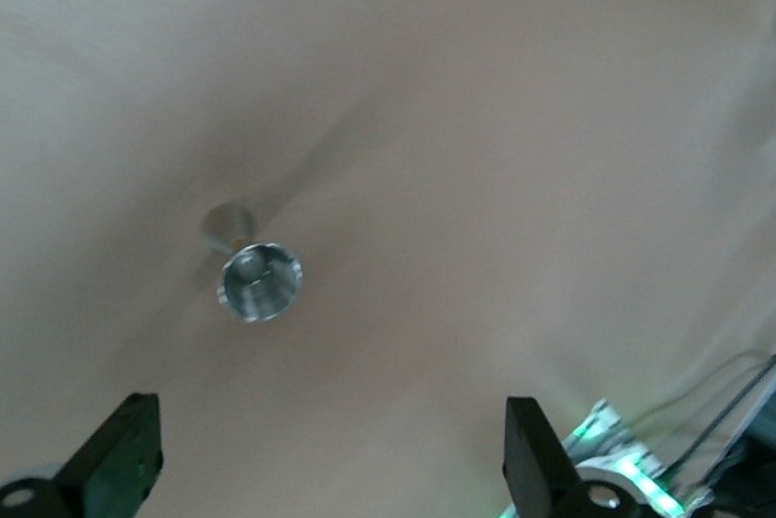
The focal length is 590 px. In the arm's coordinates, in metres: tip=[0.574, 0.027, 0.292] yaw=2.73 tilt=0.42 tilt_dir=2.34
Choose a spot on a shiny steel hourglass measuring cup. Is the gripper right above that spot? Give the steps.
Shiny steel hourglass measuring cup: at (257, 271)
Going straight down, the gripper lands at: (203, 181)
Error right in the picture ≈ 0.017 m
Error up in the picture ≈ -0.036 m
Picture right, in the arm's axes = (cos(yaw), sin(yaw)) = (cos(2.73), sin(2.73)) = (-0.916, 0.400)
Picture up, in the arm's axes = (-sin(yaw), cos(yaw)) = (-0.400, -0.916)
Move = error right × picture right + error up × picture up = 0.017 × (-0.916, 0.400) + (-0.036) × (-0.400, -0.916) = (-0.001, 0.040) m
New position = tip + move = (0.574, 0.027) + (-0.001, 0.040) = (0.573, 0.067) m
Length of the move = √((-0.001)² + 0.040²) = 0.040 m
Lined up (within 0.02 m)? 0.040 ≥ 0.02, so no
